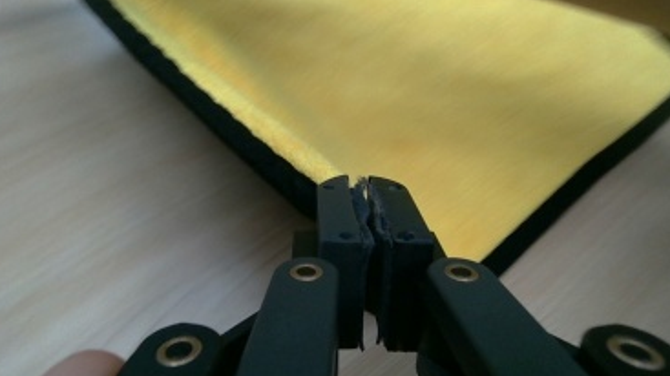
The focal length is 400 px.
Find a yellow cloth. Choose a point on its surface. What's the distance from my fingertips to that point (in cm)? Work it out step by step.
Where the fingertips would meet: at (355, 211), depth ≈ 11.2 cm
Yellow cloth: at (455, 90), depth ≈ 23.7 cm
Forward = object depth − fingertip depth = 23.7 − 11.2 = 12.5 cm
Right of the fingertips ≈ 7.2 cm
Down from the fingertips ≈ -7.1 cm
Distance = √(forward² + right² + down²) = √(12.5² + 7.2² + (-7.1)²) = 16.1 cm
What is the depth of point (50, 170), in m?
0.189
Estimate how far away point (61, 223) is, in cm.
17.6
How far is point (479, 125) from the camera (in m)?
0.225
